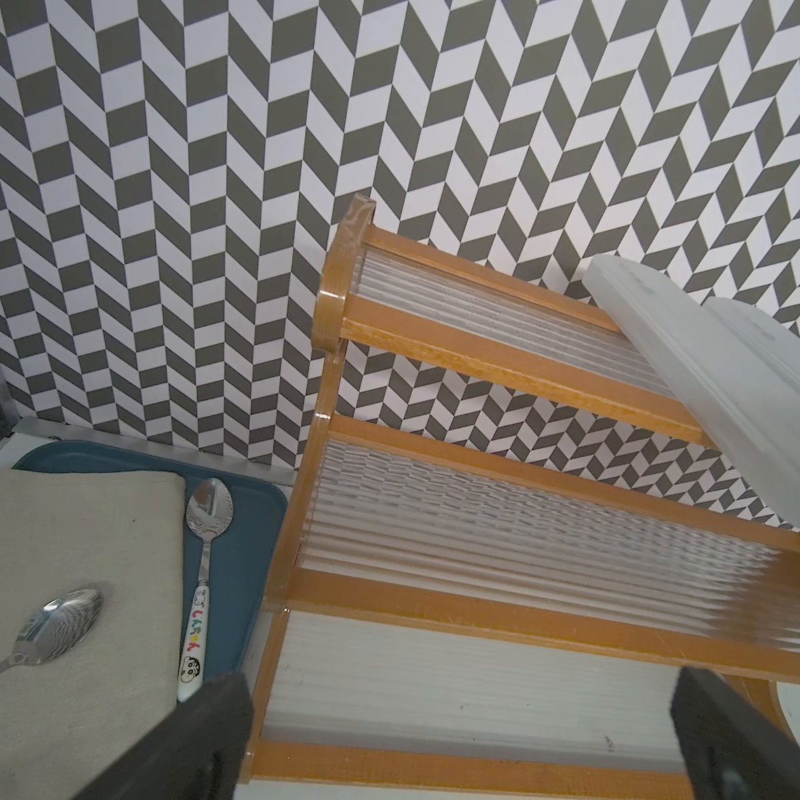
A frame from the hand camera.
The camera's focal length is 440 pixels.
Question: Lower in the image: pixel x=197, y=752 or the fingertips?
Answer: Pixel x=197, y=752.

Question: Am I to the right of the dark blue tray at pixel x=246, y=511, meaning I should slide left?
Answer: Yes.

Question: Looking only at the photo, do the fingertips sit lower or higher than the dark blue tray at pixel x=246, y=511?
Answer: Lower.

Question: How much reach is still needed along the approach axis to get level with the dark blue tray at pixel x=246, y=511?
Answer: 0.294 meters.

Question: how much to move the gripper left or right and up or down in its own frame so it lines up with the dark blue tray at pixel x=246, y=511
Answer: 0.190 meters left; 0.179 meters down.

